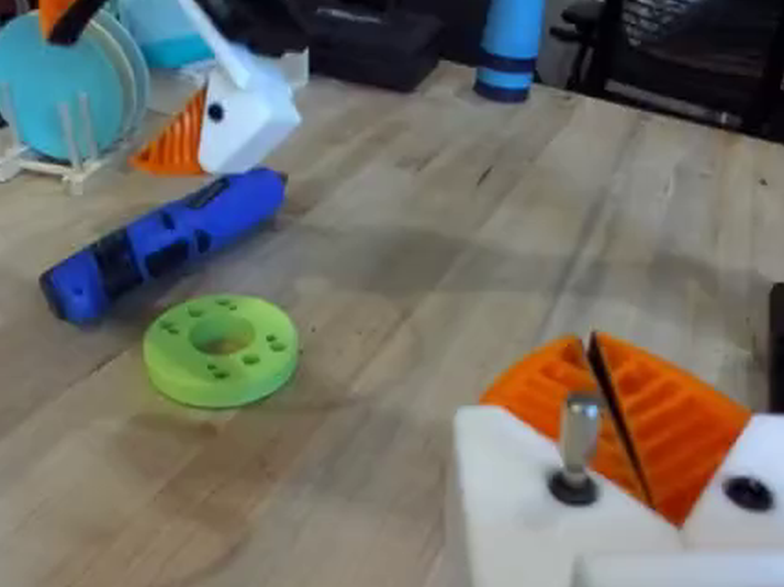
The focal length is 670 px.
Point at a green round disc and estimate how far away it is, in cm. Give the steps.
Position in the image: (221, 347)
Edge pixels: (144, 351), (298, 351)
Apparent size = 298 - 144 = 154 px
Physical size ~ 8.7 cm
Distance from the camera = focal length * physical size / apparent size = 670 * 8.7 / 154 = 37.9 cm
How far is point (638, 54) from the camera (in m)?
1.64
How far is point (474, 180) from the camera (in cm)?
66.3
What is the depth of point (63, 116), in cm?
53.2
